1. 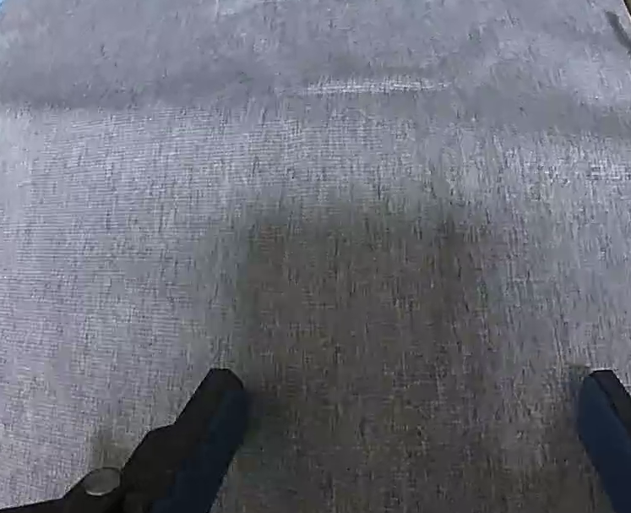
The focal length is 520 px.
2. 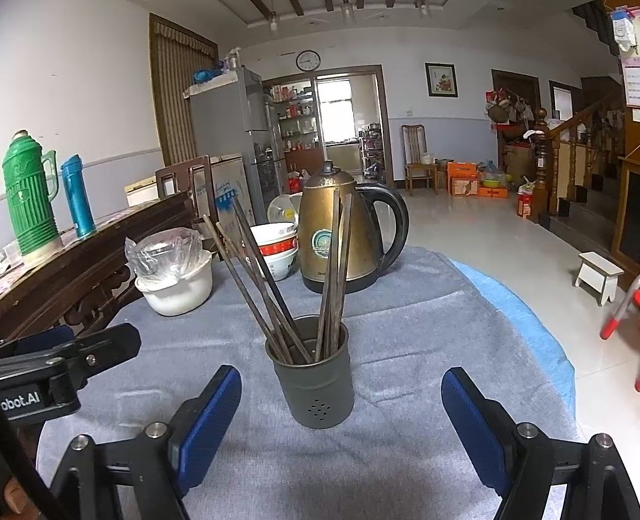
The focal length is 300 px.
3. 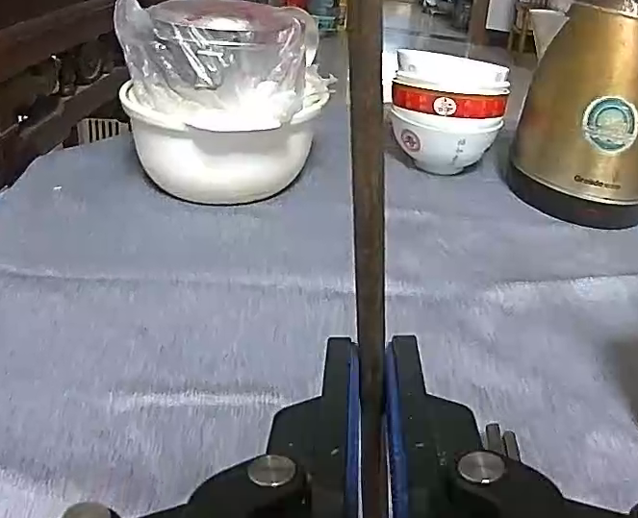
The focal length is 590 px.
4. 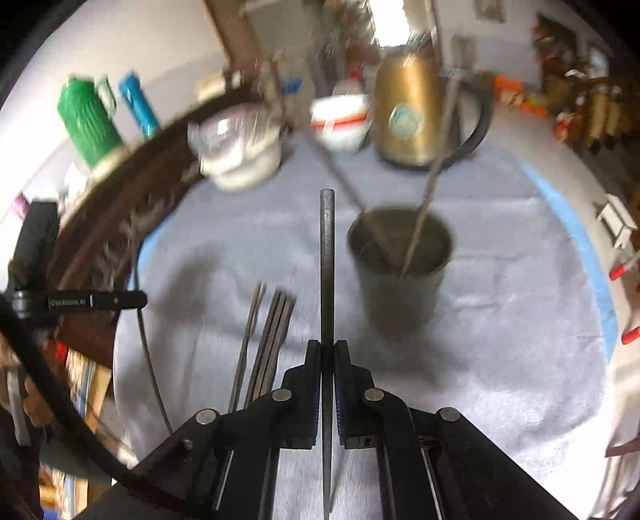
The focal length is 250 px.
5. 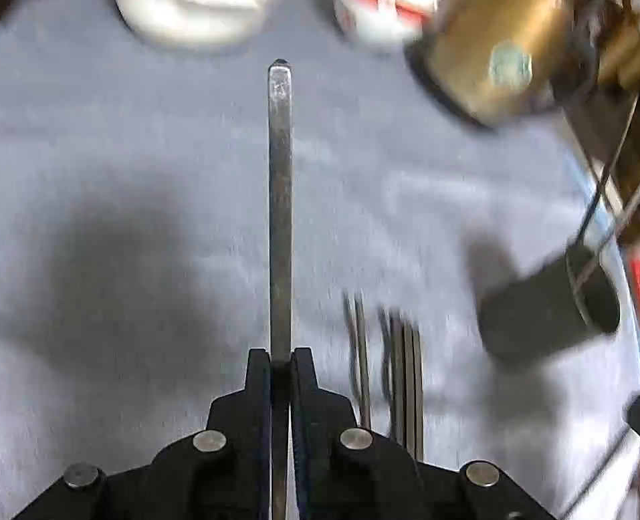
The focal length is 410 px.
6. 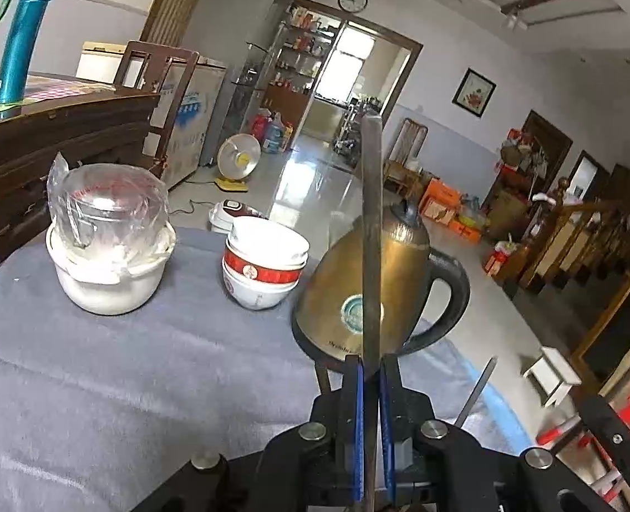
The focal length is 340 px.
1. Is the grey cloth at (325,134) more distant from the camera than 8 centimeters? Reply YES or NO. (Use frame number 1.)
YES
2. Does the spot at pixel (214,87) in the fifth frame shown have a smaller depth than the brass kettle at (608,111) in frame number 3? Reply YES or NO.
YES
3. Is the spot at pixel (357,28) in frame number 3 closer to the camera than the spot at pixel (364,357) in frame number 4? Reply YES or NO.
YES
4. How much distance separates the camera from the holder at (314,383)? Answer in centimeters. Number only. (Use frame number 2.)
24.6
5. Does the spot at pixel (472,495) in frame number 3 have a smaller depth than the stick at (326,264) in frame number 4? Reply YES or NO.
YES
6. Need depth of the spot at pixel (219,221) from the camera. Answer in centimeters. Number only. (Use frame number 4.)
40.5
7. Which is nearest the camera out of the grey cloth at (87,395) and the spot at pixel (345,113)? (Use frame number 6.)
grey cloth at (87,395)
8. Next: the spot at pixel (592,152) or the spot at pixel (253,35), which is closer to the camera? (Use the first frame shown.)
spot at pixel (592,152)
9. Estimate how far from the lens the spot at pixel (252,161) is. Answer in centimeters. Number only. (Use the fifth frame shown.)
29.0
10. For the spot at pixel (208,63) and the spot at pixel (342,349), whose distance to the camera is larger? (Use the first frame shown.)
spot at pixel (208,63)
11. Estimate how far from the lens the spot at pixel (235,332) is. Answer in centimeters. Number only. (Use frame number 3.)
34.5
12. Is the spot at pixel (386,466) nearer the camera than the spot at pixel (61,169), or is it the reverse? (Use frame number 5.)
spot at pixel (386,466)
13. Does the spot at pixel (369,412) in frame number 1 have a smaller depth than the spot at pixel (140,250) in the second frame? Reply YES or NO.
YES
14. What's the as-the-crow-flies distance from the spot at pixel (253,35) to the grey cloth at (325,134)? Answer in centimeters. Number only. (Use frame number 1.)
6.0
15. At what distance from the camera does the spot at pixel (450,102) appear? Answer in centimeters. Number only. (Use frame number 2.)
377.3
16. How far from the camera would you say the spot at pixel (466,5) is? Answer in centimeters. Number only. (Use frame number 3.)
433.7
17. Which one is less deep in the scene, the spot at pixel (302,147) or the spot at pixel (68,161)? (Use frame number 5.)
spot at pixel (68,161)
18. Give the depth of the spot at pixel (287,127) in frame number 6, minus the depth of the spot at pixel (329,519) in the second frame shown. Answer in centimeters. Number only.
381.7
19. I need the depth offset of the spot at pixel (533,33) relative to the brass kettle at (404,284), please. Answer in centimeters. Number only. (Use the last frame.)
233.6
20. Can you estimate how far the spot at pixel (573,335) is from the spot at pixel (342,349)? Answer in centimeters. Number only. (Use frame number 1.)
5.6
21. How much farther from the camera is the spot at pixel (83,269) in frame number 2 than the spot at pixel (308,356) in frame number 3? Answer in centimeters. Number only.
18.4
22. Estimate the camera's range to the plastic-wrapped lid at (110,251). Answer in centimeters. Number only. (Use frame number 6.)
31.7
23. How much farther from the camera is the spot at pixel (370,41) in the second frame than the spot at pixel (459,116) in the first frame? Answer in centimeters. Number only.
338.4
